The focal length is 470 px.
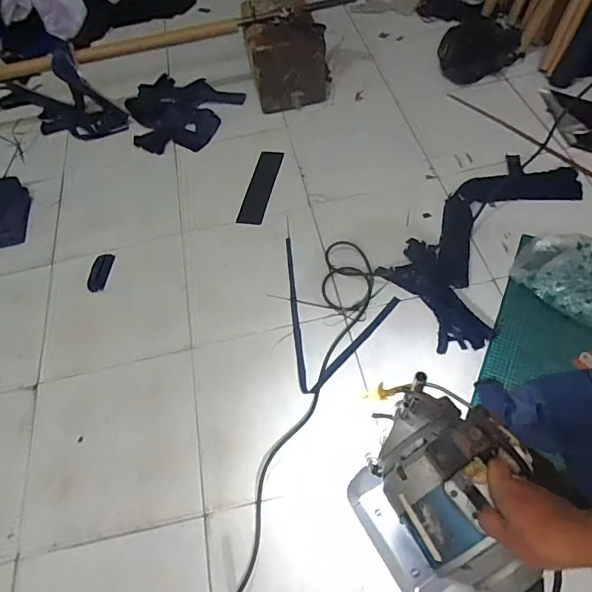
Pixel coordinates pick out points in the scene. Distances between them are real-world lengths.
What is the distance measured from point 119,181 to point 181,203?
0.842 ft

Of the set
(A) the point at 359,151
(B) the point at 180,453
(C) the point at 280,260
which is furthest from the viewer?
(A) the point at 359,151

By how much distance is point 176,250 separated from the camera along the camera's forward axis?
1335mm

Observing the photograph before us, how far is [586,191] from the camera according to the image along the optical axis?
1.338 meters

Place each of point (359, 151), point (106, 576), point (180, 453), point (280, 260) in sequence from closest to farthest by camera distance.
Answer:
point (106, 576)
point (180, 453)
point (280, 260)
point (359, 151)

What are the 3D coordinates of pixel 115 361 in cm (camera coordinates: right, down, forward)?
(-46.2, 16.7, 121.6)

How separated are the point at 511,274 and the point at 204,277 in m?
0.798

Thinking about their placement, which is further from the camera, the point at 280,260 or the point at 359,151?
the point at 359,151

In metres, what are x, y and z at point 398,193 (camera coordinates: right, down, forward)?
(0.306, -0.308, 1.421)

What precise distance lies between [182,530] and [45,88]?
1646 mm

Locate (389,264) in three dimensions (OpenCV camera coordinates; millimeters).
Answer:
(249, -85, 1271)

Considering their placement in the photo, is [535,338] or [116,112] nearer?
[535,338]

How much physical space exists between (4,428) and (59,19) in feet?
5.585

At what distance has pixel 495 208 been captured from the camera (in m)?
1.348

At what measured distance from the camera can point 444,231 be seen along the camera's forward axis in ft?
4.274

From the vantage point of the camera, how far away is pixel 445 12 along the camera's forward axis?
185.0 centimetres

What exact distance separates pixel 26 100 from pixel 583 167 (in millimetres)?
1919

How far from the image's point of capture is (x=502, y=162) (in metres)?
1.416

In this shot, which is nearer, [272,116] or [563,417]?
[563,417]

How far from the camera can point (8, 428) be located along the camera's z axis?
1.123 metres

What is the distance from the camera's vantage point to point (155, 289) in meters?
1.291

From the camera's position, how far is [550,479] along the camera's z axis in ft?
3.044

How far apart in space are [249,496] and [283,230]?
0.713 m
